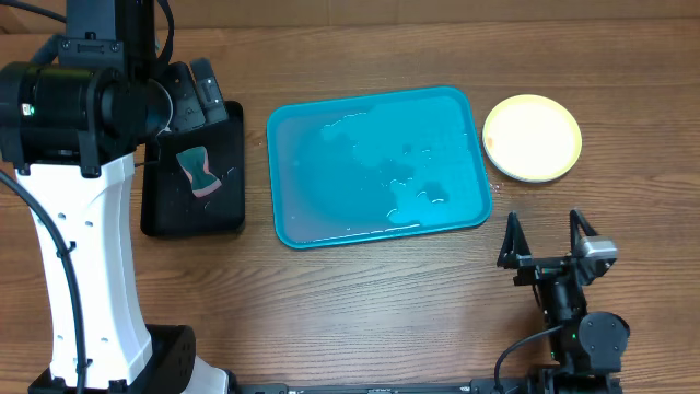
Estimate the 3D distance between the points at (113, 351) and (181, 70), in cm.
27.3
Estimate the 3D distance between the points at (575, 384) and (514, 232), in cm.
20.5
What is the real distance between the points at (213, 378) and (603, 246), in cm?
54.6
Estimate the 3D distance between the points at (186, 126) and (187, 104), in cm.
2.2
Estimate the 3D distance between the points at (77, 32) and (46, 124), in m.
0.090
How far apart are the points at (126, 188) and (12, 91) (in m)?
0.097
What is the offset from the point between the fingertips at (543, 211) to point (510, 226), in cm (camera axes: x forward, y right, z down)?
-0.8, -5.0, 2.0
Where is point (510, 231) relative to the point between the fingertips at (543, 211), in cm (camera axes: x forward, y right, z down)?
-0.8, -5.0, 2.8
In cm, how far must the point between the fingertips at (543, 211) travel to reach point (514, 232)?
6.6
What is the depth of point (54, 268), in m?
0.357
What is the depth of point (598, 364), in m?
0.563
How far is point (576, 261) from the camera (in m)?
0.718
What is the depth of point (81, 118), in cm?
32.3
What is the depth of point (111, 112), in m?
0.334
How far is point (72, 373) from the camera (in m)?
0.379
